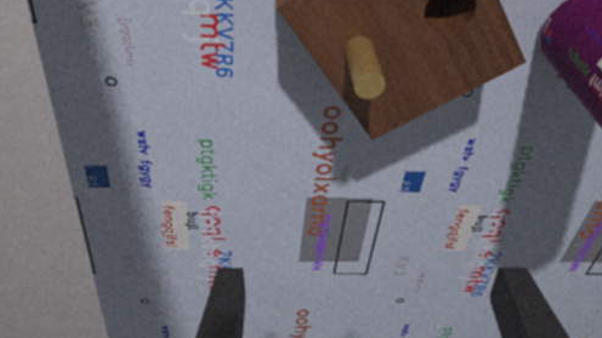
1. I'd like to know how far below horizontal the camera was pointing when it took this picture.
About 48 deg
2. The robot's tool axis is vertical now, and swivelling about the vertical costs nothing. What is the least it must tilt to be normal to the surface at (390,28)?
About 0 deg
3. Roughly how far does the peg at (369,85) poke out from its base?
About 3 centimeters
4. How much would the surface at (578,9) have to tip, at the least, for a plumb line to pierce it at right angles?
About 90 deg
